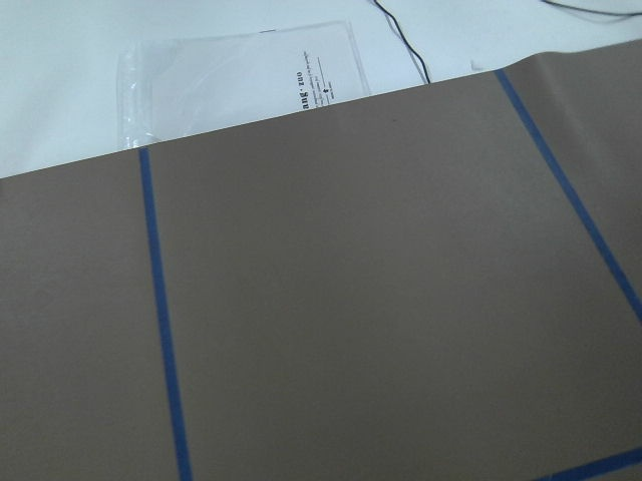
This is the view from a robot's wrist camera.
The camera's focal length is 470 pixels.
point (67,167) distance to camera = 49 centimeters.
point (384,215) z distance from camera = 45 centimeters.
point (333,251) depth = 44 centimeters.
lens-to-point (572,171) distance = 46 centimeters.
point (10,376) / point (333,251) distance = 30 centimeters.
